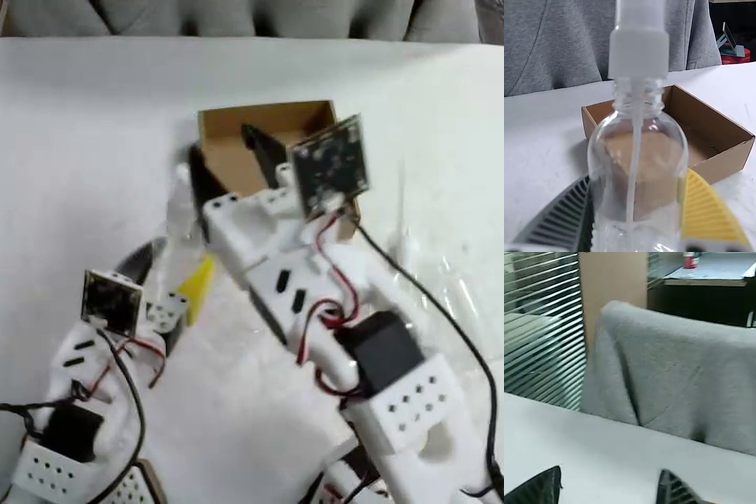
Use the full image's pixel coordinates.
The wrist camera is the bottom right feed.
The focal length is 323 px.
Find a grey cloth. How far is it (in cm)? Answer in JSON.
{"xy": [707, 381], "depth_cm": 44.3}
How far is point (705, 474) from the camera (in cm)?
45.7
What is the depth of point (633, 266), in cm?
111.8
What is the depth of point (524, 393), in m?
0.95
